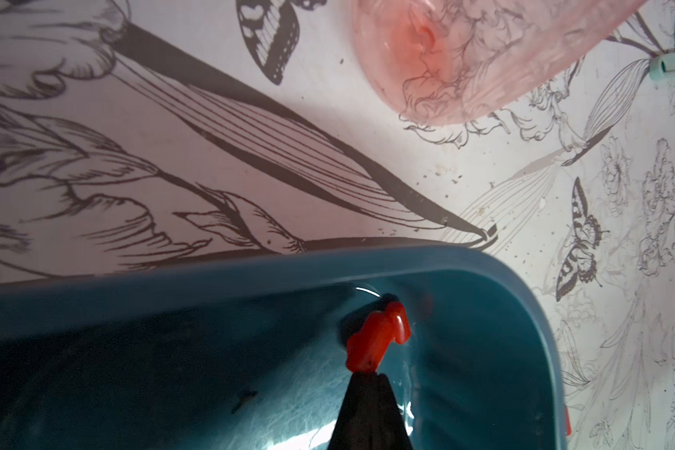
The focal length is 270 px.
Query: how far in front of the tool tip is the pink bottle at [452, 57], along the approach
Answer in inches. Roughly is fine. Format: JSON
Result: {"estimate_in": 4}
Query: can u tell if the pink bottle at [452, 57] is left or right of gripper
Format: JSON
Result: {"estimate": "right"}
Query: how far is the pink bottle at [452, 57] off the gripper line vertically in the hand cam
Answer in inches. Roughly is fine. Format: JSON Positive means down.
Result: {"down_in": -4}
